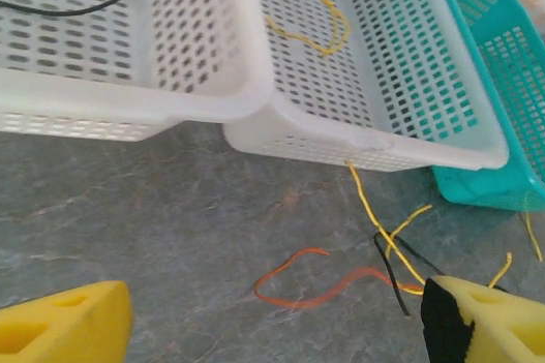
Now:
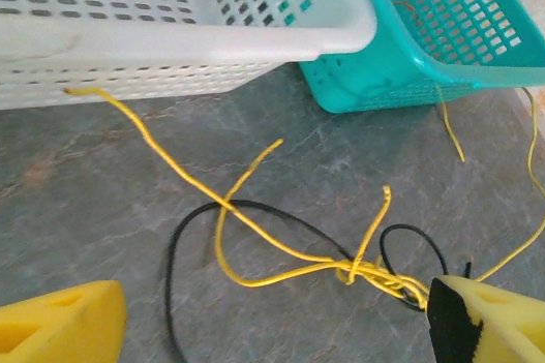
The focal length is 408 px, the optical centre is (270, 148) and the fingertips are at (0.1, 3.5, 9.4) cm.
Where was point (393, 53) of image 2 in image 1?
[512, 172]
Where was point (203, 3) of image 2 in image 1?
[376, 110]
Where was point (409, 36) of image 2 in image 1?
[528, 164]
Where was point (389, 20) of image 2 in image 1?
[517, 150]
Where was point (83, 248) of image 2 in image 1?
[310, 251]
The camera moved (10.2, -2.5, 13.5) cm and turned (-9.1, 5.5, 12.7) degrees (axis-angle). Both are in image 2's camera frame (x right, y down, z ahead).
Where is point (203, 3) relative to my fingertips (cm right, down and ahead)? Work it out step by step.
In image 1: (376, 110)
Lens distortion: small
Corrected for the turn = (376, 110) rotated by (9.1, -5.5, -12.7) degrees = (320, 26)
Shift in x = 320 - 203 = 117 px
Pixels from centre = 320 - 270 = 50 px
Depth = (focal length * move right - pixels from centre * move ahead) / shift = (408 * 10.2 - 50 * 13.5) / 117 = (4161.6 - 675) / 117 = 3486.6 / 117 = 29.8 cm
Right of the camera = (x - centre x) * depth / focal length = (203 - 270) * 29.8 / 408 = -4.9 cm
Down from the camera = (y - centre y) * depth / focal length = (3 - 148) * 29.8 / 408 = -10.6 cm
Offset = (right, down, depth) - fingertips = (-4.9, -10.6, 29.8) - (0.1, 3.5, 9.4) = (-5.0, -14.1, 20.4) cm
Between the fingers? no
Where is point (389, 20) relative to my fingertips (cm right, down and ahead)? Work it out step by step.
In image 1: (517, 150)
Lens distortion: small
Corrected for the turn = (517, 150) rotated by (9.1, -5.5, -12.7) degrees = (459, 38)
Shift in x = 459 - 389 = 70 px
Pixels from centre = 459 - 270 = 189 px
Depth = (focal length * move right - pixels from centre * move ahead) / shift = (408 * 10.2 - 189 * 13.5) / 70 = (4161.6 - 2551.5) / 70 = 1610.1 / 70 = 23.0 cm
Right of the camera = (x - centre x) * depth / focal length = (389 - 270) * 23.0 / 408 = 6.7 cm
Down from the camera = (y - centre y) * depth / focal length = (20 - 148) * 23.0 / 408 = -7.2 cm
Offset = (right, down, depth) - fingertips = (6.7, -7.2, 23.0) - (0.1, 3.5, 9.4) = (6.6, -10.7, 13.6) cm
Between the fingers? no
